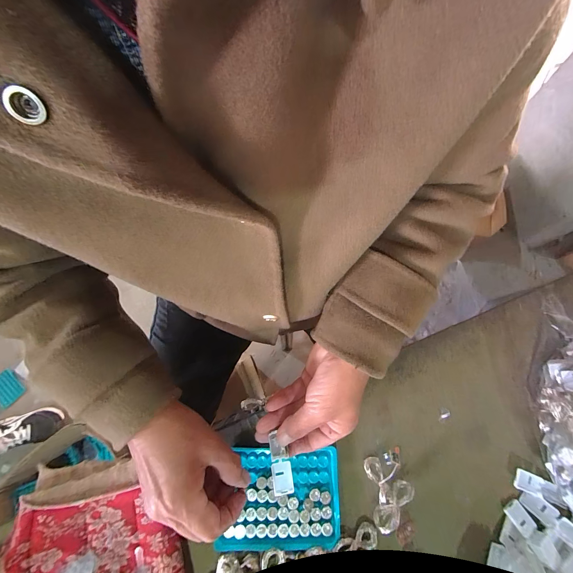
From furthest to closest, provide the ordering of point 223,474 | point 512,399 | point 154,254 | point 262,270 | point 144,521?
point 512,399 > point 144,521 > point 223,474 > point 262,270 > point 154,254

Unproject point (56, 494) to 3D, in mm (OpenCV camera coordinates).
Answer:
(-244, 221, 283)

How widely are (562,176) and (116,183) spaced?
124.2 cm

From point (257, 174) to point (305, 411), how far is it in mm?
208

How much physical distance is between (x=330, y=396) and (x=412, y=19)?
25.0 cm

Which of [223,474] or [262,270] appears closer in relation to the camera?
[262,270]

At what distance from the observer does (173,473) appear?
21.2 cm

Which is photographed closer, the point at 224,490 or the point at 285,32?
the point at 285,32

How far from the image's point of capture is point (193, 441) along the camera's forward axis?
23.0 centimetres

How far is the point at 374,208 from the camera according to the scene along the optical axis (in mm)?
177

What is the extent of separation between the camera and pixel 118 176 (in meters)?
0.107

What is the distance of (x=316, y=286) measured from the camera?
0.762ft

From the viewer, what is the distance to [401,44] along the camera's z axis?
0.125 m

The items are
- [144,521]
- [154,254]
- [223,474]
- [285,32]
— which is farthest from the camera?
[144,521]

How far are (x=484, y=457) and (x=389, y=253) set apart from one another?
26.2 centimetres

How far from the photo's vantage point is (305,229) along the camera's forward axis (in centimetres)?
20.8

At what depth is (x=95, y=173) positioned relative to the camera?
10.4 centimetres

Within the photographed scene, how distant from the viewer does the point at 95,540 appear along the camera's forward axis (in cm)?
27.1

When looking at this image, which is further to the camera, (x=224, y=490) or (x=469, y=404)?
(x=469, y=404)

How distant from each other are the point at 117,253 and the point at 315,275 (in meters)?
0.147

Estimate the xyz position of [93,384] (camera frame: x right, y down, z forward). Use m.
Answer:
(-0.161, 0.082, 0.222)

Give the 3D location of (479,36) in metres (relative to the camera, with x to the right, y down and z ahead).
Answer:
(0.082, -0.107, 0.114)

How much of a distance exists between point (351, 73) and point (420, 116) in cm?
4.2
